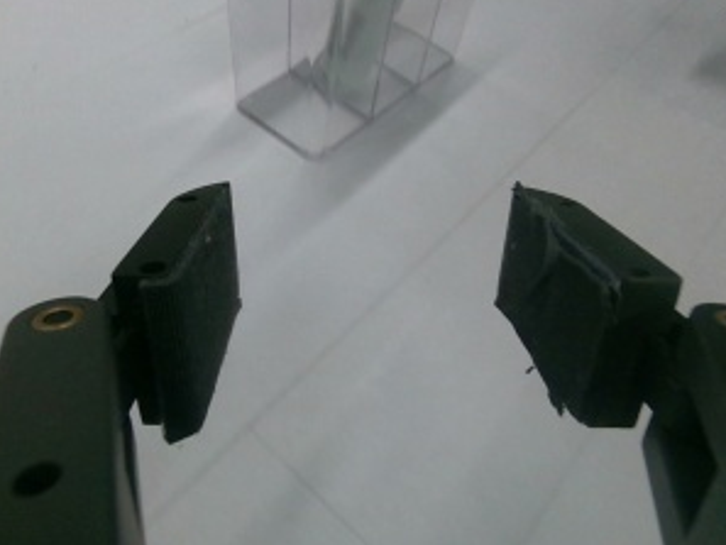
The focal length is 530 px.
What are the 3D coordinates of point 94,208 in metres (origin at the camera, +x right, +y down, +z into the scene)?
(-0.117, -0.028, 0.225)

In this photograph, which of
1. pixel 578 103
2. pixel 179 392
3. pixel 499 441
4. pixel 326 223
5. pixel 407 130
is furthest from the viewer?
pixel 578 103

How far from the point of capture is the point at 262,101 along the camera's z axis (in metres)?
0.259

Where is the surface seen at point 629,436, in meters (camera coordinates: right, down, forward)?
(0.098, 0.061, 0.200)

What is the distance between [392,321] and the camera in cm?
21.4

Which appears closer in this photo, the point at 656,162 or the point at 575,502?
the point at 575,502

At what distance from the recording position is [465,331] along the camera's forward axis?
21.6cm

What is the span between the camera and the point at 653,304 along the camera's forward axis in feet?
0.265

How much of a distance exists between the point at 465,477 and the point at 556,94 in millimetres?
230

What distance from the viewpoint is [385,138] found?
0.274 meters

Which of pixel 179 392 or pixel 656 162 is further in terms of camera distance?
pixel 656 162

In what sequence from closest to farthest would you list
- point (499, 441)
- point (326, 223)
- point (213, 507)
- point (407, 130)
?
point (213, 507) → point (499, 441) → point (326, 223) → point (407, 130)

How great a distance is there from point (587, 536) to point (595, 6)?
349 millimetres

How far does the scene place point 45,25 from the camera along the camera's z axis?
291 mm

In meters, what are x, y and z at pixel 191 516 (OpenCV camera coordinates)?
(-0.055, 0.078, 0.165)

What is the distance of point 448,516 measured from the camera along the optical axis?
175 mm

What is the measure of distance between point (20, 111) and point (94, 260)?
0.103 m

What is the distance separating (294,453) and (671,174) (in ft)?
0.795

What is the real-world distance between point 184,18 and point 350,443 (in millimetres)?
266

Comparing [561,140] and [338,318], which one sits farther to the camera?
[561,140]

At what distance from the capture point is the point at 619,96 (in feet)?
1.051

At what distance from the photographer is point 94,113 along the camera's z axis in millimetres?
257

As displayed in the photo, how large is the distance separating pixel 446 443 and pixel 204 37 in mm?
258
